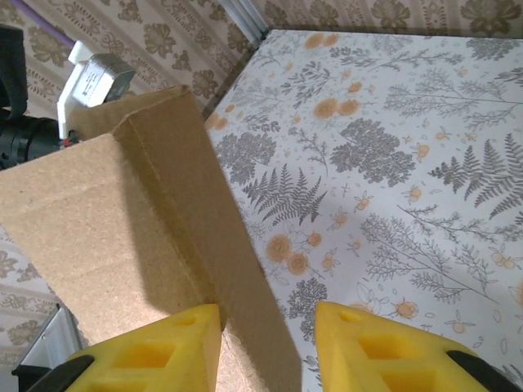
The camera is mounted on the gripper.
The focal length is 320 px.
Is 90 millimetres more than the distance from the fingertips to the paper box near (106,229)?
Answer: Yes.
